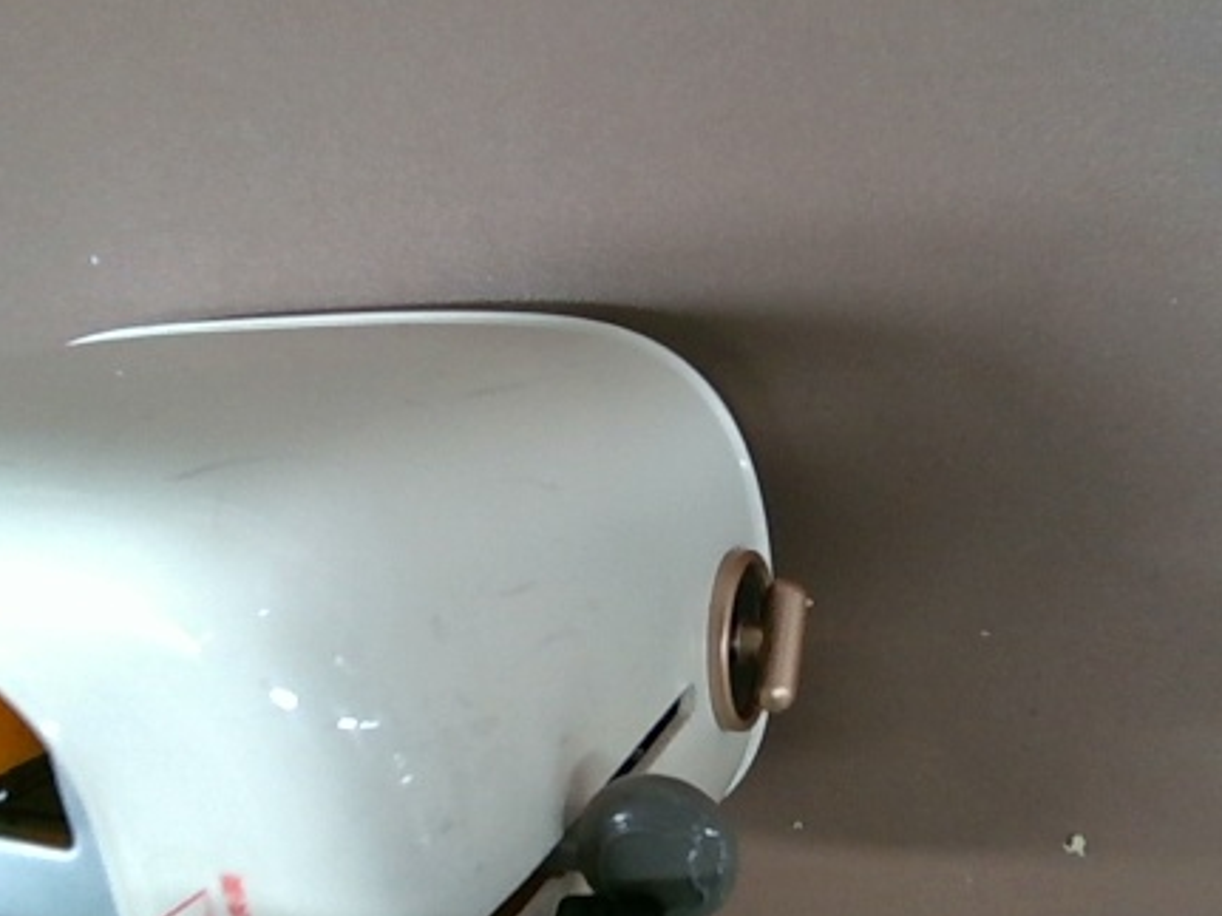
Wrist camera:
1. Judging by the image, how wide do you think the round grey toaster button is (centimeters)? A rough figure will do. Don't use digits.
two centimetres
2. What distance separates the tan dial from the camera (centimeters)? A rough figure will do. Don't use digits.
twenty-four centimetres
